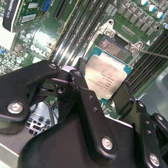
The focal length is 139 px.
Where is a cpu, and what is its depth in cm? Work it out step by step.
Pixel: (107, 77)
Opposite edges: (86, 65), (120, 85)
Size in the image = √((120 - 86)² + (85 - 65)²) = 39 px
Actual size ≈ 4.2 cm
Depth = focal length × actual size / size in the image = 139 × 4.2 / 39 = 15.0 cm
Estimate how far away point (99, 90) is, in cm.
14.9
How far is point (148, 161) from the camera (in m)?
0.064
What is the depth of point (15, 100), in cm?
6.3
